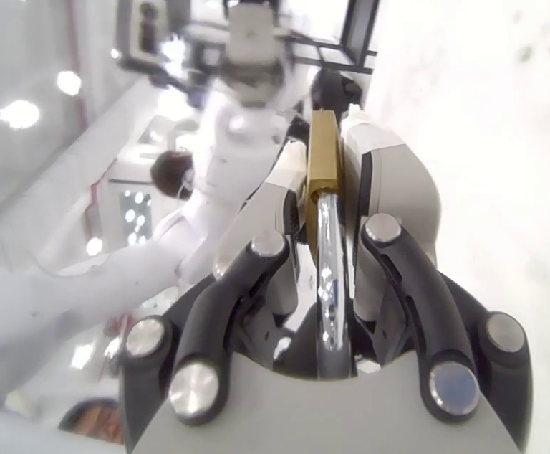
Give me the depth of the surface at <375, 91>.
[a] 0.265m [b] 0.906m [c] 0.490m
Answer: c
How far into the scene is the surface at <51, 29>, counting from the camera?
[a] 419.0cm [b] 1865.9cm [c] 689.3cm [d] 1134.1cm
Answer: a
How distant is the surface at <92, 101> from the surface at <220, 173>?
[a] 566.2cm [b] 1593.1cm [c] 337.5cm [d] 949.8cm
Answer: a
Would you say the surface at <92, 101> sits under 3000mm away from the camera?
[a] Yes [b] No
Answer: b
